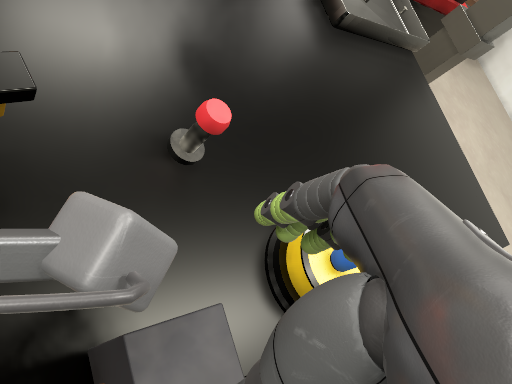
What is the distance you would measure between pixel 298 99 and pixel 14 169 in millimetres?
433

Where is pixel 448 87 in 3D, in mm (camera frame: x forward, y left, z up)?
(3650, -1798, 976)

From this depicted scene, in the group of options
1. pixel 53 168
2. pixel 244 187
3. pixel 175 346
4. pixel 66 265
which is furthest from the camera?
pixel 244 187

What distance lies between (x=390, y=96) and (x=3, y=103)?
2.462 ft

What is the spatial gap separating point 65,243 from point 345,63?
2.573ft

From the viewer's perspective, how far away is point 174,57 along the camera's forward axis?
0.518m

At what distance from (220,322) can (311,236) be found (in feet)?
0.388

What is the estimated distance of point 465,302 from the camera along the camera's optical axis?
74 millimetres

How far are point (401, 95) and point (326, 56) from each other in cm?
23.7

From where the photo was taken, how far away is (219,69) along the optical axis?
1.838 feet

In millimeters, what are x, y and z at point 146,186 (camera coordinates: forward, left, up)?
(416, 116, 6)

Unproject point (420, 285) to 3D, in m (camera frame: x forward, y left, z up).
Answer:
(0.083, -0.035, -0.020)

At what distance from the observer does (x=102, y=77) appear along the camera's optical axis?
0.439 metres

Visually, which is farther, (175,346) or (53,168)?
(53,168)

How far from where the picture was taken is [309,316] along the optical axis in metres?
0.100

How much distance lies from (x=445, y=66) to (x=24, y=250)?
262.6 cm

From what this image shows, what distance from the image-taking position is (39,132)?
373mm

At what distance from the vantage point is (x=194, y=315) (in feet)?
0.941

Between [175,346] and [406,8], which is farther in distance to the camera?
[406,8]

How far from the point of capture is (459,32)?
2158 millimetres

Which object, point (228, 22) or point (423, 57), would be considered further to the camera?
point (423, 57)

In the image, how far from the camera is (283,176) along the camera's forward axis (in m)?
0.547

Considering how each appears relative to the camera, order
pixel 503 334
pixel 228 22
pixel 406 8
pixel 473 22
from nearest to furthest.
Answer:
pixel 503 334, pixel 228 22, pixel 406 8, pixel 473 22
